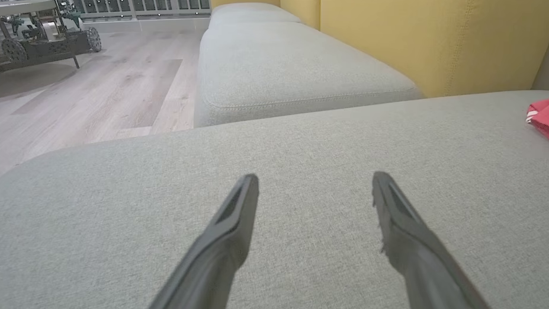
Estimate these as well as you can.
The depth at the yellow backrest at x=444, y=8 is 616 millimetres.
From where the picture was taken, the surface at x=455, y=42 is about 619 millimetres away.
Measured from the camera, the pale wooden floor at x=83, y=91 is 1755 millimetres away.
